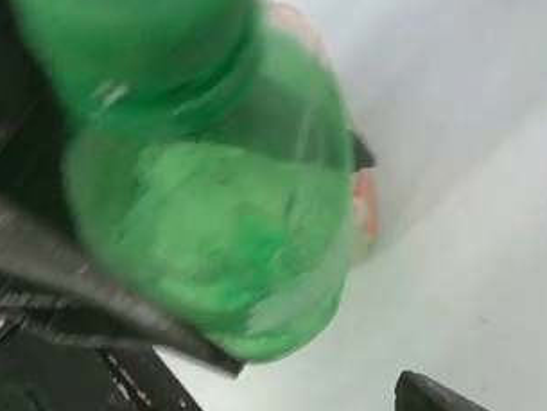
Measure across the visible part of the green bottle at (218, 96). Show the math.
Actual span ≈ 4.7 cm
Edges: (74, 137), (321, 68)
Span in the image = √((321 - 74)² + (137 - 68)²) = 256 px
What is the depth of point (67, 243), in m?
0.176
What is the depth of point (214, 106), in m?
0.102
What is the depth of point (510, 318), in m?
0.410
